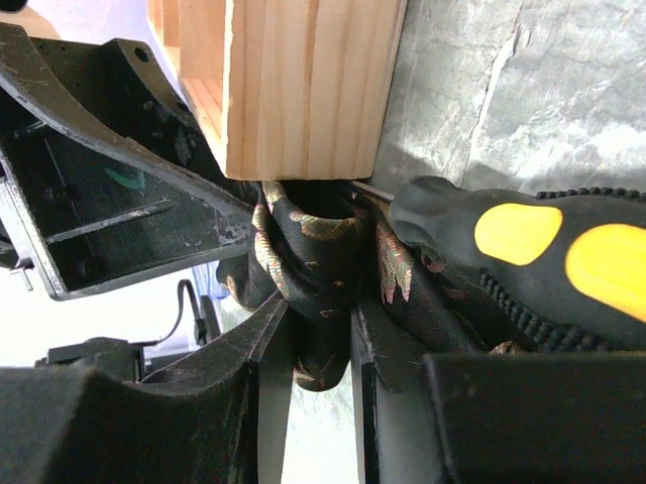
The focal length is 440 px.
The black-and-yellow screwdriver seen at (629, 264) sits 4.3 in from the gripper's fingertips.
